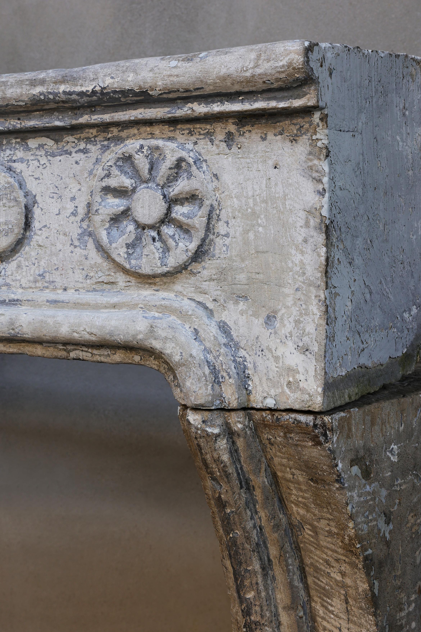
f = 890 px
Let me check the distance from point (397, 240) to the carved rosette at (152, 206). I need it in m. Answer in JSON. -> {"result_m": 0.192}
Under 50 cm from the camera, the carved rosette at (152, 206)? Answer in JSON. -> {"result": false}
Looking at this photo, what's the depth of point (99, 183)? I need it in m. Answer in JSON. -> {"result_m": 0.669}
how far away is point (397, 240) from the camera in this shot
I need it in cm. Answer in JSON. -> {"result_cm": 69.1}
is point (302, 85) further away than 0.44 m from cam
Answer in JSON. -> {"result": true}
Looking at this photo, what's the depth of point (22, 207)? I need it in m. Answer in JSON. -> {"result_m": 0.700}
